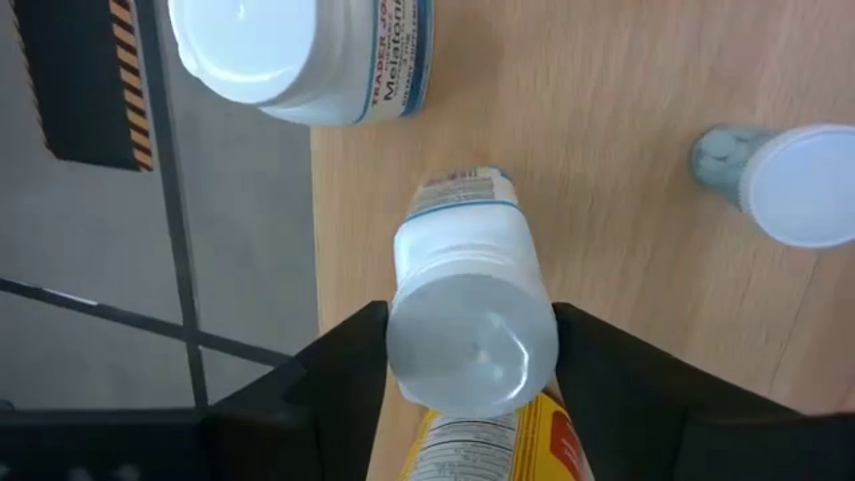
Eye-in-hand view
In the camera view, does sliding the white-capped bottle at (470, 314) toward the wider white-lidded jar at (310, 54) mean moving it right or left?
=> left
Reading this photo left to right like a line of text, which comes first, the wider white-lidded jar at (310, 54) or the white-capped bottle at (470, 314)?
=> the wider white-lidded jar
